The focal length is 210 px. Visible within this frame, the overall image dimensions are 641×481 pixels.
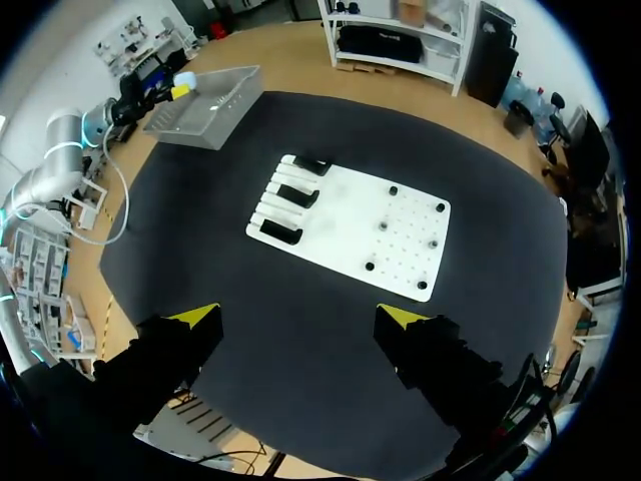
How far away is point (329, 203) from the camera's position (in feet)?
1.05

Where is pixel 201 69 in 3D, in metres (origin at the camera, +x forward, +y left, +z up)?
(2.175, 1.585, 2.485)

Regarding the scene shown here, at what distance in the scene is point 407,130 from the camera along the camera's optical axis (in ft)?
1.10

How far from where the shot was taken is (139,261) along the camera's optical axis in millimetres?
381

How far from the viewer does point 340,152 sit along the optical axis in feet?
1.15

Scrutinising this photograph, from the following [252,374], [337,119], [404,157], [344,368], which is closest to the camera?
[344,368]

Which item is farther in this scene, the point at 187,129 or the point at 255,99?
the point at 187,129

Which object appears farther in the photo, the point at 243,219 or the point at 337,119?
the point at 337,119

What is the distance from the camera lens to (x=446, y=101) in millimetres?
1188

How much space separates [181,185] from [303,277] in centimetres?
34.3

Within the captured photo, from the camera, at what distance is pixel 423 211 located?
0.28m

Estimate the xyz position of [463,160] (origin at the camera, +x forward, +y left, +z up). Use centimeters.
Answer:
(29.6, -28.8, 13.5)

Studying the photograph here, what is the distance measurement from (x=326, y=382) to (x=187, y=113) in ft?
2.52

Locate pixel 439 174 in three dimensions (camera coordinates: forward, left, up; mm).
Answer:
(299, -224, 101)

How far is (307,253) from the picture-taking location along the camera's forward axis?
30.5 centimetres

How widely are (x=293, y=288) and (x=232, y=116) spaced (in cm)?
38.9

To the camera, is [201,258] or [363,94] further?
[363,94]

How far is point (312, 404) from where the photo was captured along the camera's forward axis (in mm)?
243

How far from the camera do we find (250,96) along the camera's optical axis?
422mm

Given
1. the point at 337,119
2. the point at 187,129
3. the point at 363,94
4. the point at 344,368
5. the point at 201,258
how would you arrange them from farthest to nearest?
the point at 363,94
the point at 187,129
the point at 337,119
the point at 201,258
the point at 344,368

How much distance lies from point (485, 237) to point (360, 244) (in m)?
0.22

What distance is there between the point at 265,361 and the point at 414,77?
2.16 m

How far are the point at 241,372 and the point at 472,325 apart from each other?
36.7 centimetres
